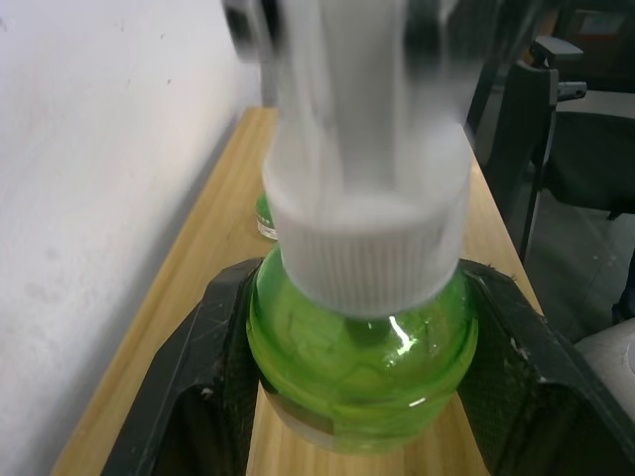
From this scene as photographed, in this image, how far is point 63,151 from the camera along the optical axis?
0.745ft

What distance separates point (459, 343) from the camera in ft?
0.217

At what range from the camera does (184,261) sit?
1.060 ft

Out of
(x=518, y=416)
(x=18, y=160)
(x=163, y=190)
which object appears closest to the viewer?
(x=518, y=416)

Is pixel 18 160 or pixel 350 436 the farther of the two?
pixel 18 160

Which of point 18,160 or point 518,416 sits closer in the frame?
point 518,416

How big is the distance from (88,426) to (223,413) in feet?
0.728

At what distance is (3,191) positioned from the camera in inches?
7.59

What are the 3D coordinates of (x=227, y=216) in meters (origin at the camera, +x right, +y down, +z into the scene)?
(-0.084, -0.019, 0.366)

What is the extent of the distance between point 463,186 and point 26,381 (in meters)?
0.264

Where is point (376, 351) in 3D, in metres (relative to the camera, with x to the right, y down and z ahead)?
(0.009, 0.018, 0.062)

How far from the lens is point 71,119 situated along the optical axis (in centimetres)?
23.1

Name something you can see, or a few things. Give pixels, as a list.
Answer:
- white ribbed cap (365, 248)

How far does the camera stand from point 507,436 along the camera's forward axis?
0.062 metres

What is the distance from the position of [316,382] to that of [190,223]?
0.320 metres

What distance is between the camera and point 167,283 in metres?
0.307

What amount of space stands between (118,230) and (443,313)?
28.4cm

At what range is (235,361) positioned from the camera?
0.062 m
